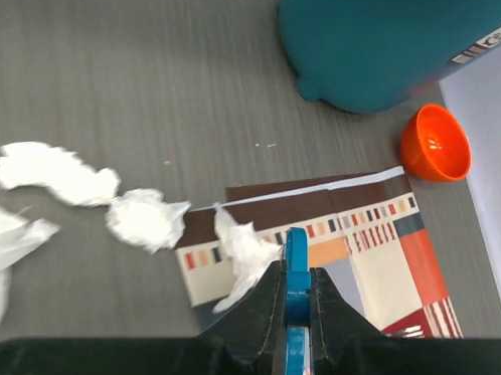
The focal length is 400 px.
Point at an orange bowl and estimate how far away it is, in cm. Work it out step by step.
Location: (437, 144)
Edge pixels: (435, 104), (435, 182)
Size in pixels = 182 - 104 = 78 px
Real size ≈ 10.9 cm
Depth = focal length * real size / size in pixels = 400 * 10.9 / 78 = 55.9 cm
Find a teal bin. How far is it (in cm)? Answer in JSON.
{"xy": [404, 35], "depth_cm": 36.4}
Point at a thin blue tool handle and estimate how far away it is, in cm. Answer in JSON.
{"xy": [297, 252], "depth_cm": 14.0}
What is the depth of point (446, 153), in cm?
55.9
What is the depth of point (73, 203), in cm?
29.2
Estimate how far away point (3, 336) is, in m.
0.260
